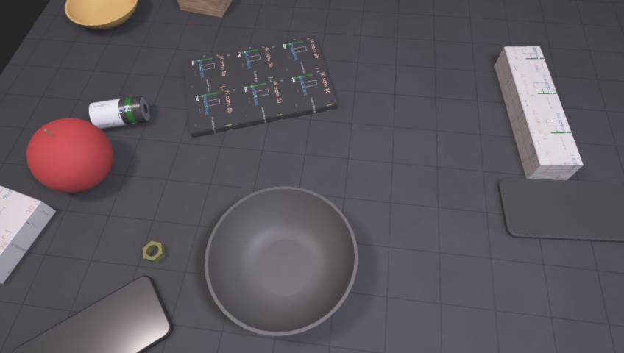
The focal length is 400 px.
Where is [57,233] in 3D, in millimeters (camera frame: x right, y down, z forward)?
(-282, 63, 443)

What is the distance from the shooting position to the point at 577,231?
41.6cm

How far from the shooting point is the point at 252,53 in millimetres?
553

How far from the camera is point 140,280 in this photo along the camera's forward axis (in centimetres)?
40.6

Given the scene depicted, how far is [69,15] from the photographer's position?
0.577 meters

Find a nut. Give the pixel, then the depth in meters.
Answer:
(151, 247), 0.426 meters

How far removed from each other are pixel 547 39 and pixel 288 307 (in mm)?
507

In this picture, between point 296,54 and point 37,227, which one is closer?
point 37,227

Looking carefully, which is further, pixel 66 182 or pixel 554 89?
pixel 554 89

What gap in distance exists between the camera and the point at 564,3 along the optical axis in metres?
0.596

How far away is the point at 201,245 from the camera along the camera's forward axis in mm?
430

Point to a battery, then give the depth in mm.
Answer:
[119, 112], 485 mm

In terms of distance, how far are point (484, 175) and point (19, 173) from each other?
1.810ft

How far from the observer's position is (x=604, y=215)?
0.424m

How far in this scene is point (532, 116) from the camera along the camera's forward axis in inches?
17.96

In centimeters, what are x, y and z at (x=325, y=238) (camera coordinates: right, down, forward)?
(1.4, 6.5, 41.5)

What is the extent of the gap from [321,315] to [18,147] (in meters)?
0.434

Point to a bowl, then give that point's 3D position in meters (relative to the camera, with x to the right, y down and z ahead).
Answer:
(281, 261), at (-0.032, 0.088, 0.415)

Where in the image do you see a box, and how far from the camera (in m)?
(536, 115), 0.457 m

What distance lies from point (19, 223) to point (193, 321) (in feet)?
0.697

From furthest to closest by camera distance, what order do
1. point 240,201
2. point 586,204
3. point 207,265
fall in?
point 586,204
point 240,201
point 207,265
